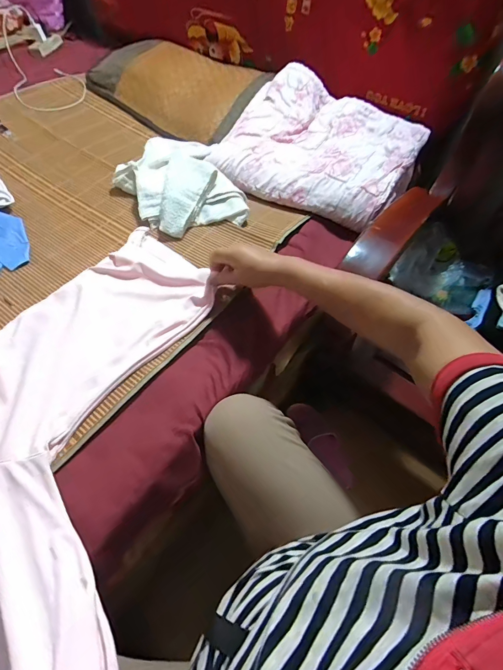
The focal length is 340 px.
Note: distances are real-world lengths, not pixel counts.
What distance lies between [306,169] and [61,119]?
28.97 inches

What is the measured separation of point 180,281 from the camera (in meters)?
0.638

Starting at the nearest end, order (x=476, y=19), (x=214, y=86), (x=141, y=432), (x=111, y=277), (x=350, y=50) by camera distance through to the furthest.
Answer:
(x=141, y=432)
(x=111, y=277)
(x=476, y=19)
(x=214, y=86)
(x=350, y=50)

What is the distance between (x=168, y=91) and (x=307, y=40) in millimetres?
714

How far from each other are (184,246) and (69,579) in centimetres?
57.7

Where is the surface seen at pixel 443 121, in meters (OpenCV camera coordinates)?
(0.491, -0.546, 0.881)

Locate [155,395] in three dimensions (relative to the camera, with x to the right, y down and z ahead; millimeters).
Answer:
(-143, 89, 511)

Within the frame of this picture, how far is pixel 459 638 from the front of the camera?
170mm

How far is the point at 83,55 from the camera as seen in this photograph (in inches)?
50.38

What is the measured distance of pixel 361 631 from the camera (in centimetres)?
23.0

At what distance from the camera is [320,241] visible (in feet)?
2.373

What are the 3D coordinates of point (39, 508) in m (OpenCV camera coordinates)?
(-0.244, 0.200, 0.397)

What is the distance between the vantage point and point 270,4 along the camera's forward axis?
0.899 meters

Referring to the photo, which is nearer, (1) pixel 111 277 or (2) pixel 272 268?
(2) pixel 272 268

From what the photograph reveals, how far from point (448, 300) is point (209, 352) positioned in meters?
0.648

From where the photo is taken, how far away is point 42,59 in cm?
123.2

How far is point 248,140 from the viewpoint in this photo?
82.5cm

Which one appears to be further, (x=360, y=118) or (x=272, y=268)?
(x=360, y=118)

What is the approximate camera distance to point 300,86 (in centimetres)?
87.0

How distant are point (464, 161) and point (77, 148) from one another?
98.6 cm

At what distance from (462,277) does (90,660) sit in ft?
3.243

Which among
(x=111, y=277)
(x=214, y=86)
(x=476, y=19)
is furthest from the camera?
(x=214, y=86)

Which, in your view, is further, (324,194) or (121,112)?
(121,112)
